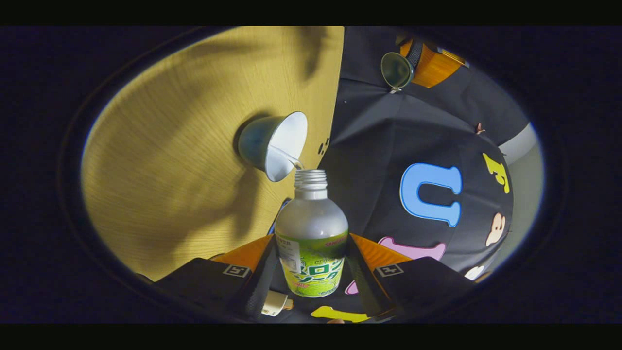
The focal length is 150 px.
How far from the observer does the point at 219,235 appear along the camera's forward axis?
158mm

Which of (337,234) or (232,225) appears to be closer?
(337,234)

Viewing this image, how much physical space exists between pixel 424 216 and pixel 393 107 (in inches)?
21.56

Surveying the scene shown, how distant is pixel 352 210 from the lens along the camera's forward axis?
20.81 inches

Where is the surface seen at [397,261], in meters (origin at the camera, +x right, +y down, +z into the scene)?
(0.063, 0.062, 0.078)

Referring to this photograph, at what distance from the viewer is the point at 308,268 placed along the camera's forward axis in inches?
4.32

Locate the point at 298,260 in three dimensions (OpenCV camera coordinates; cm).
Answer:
(-1.1, 7.2, 11.1)

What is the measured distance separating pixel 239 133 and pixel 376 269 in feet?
0.609

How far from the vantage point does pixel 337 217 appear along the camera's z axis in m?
0.120

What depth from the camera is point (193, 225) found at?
10.9 centimetres

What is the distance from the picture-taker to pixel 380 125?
58.1 cm

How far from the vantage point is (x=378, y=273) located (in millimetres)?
66

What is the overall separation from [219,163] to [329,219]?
12.3cm

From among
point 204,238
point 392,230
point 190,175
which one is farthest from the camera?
point 392,230

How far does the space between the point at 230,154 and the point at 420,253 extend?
63.4 centimetres

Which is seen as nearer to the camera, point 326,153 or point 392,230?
point 392,230

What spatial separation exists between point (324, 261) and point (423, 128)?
71.5 cm

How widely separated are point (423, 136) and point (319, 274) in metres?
0.720

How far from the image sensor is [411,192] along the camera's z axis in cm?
48.2

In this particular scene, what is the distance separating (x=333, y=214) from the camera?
0.394 ft

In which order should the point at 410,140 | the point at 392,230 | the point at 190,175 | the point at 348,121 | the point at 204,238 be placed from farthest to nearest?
the point at 348,121
the point at 410,140
the point at 392,230
the point at 204,238
the point at 190,175

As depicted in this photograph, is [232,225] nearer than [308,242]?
No

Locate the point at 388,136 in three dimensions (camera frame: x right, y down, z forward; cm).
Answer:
(36.6, -27.1, 58.5)
